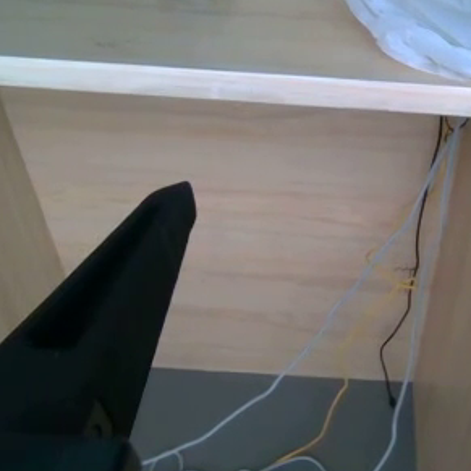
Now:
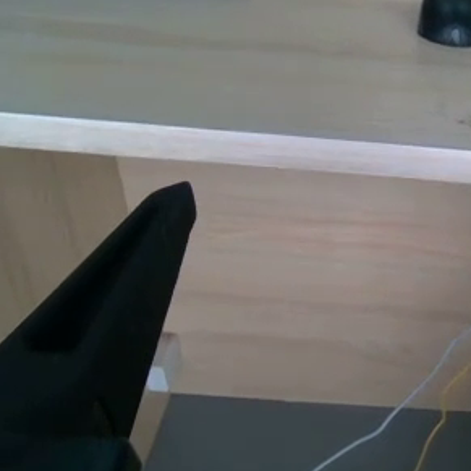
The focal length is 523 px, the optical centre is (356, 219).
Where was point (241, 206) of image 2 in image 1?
[135, 172]
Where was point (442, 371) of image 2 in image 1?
[346, 338]
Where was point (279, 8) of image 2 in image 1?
out of view
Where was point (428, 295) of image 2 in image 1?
[321, 261]
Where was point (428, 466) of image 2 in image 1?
[331, 430]
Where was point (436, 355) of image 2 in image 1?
[339, 322]
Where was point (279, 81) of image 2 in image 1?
out of view
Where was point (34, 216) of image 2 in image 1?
out of view
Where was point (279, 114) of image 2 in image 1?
out of view
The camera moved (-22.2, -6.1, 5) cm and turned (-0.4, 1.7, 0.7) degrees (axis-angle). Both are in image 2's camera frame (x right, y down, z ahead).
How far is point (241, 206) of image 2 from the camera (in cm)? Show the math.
Match in image 1: (135, 172)
Lens distortion: small
Corrected for the turn = (135, 172) rotated by (0.4, -1.7, -0.7) degrees = (116, 171)
Disparity in x = 116 - 241 = -125 px
Pixels from centre = 116 - 356 = -240 px
Depth = (focal length * move right - pixels from centre * move ahead) / disparity = (523 * (-22.2) - (-240) * 5) / (-125) = (-11610.6 - (-1200)) / (-125) = -10410.6 / (-125) = 83.3 cm
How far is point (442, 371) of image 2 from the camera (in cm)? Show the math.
Match in image 1: (346, 338)
Lens distortion: small
Corrected for the turn = (346, 338) rotated by (0.4, -1.7, -0.7) degrees = (332, 334)
Disparity in x = 332 - 442 = -110 px
Pixels from centre = 332 - 356 = -24 px
Depth = (focal length * move right - pixels from centre * move ahead) / disparity = (523 * (-22.2) - (-24) * 5) / (-110) = (-11610.6 - (-120)) / (-110) = -11490.6 / (-110) = 104.5 cm
